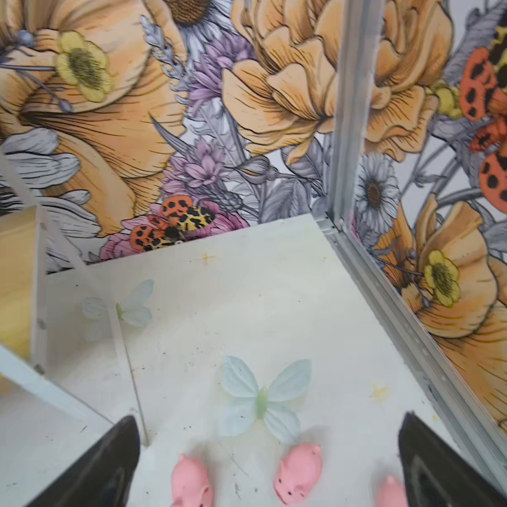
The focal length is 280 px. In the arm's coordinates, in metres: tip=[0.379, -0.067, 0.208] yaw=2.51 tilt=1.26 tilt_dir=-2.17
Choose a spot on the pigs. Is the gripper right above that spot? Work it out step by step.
Pigs: at (191, 480)
Spot straight below the gripper: below the image
Gap right in the image ≈ -0.080 m
Gap up in the image ≈ 0.021 m
Image right, in the arm's axes = (cos(yaw), sin(yaw)) = (cos(2.51), sin(2.51)) = (-0.807, 0.590)
Image up, in the arm's axes = (-sin(yaw), cos(yaw)) = (-0.590, -0.807)
Move = gap right × image right + gap up × image up = -0.080 × (-0.807, 0.590) + 0.021 × (-0.590, -0.807) = (0.052, -0.064) m
Goal = tip + move = (0.379, -0.067) + (0.052, -0.064) = (0.431, -0.131) m
Distance to move = √(0.052² + (-0.064)²) = 0.082 m
Lined up (within 0.02 m)? 0.082 ≥ 0.02, so no
